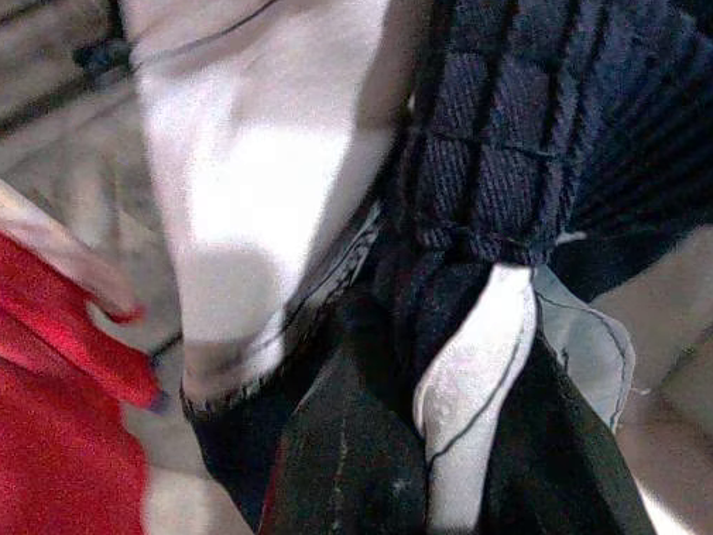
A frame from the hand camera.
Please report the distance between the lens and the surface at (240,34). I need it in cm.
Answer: Close to 8.2 centimeters.
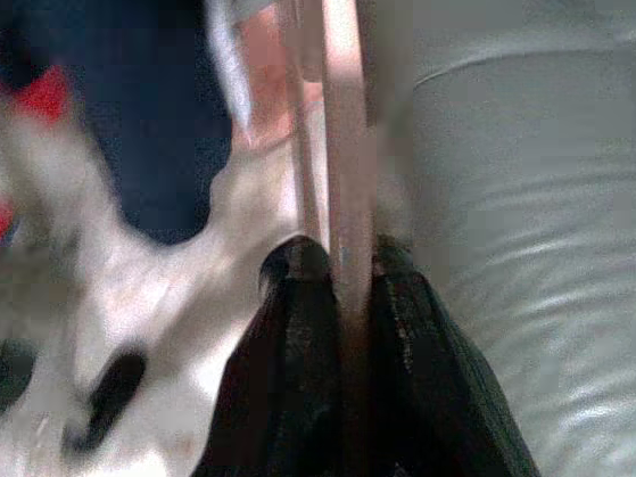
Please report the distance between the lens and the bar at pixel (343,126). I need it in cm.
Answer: Close to 7.6 centimeters.
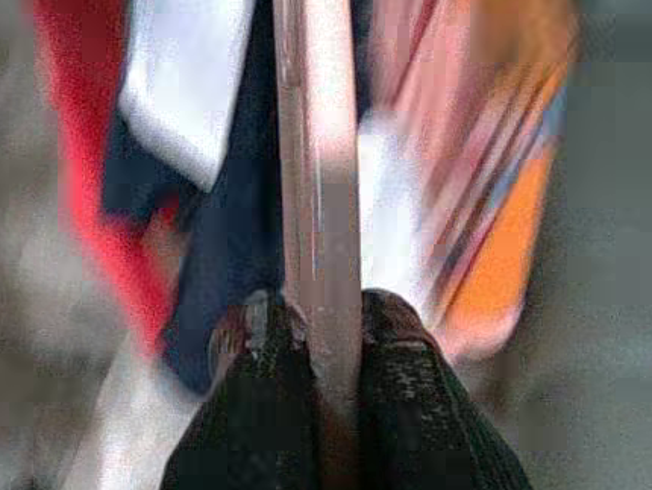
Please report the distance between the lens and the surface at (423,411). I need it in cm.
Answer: Close to 6.5 centimeters.
